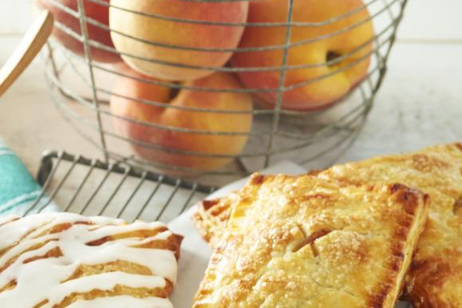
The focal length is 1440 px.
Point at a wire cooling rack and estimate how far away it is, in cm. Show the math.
Pixel: (113, 189)
Opposite edges: (37, 179), (214, 191)
Apparent size = sqrt((214 - 37)^2 + (191 - 179)^2) = 177 px
Physical size: about 8.6 cm
Depth = focal length * physical size / apparent size = 1440 * 8.6 / 177 = 70.0 cm
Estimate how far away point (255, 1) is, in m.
0.670
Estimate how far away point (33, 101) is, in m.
0.781
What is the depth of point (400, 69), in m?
0.815
